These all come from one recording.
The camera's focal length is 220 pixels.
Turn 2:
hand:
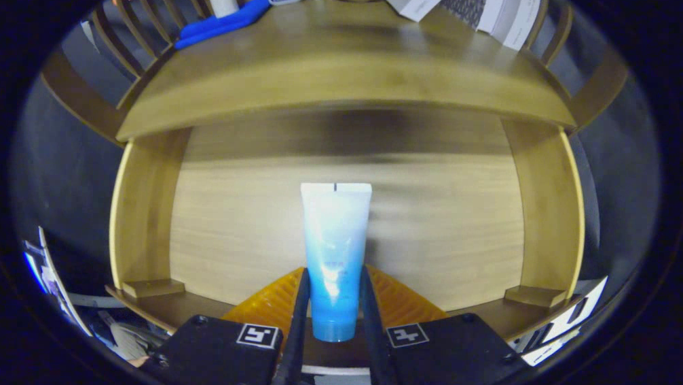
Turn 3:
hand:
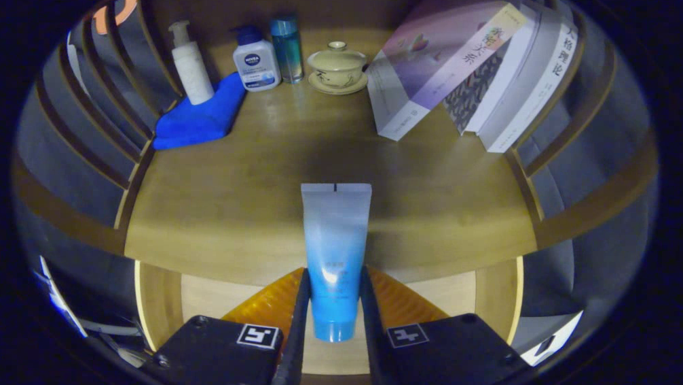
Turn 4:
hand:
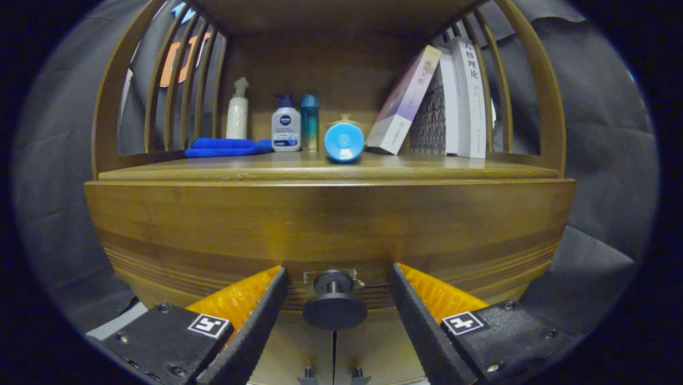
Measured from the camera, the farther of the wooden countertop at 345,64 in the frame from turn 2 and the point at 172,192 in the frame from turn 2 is the point at 172,192 in the frame from turn 2.
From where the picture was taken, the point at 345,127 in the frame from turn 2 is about 25 centimetres away.
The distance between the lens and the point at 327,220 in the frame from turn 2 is 13 centimetres.
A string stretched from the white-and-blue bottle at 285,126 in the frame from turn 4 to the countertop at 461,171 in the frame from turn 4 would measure 36 centimetres.
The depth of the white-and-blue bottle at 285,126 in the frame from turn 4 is 41 centimetres.
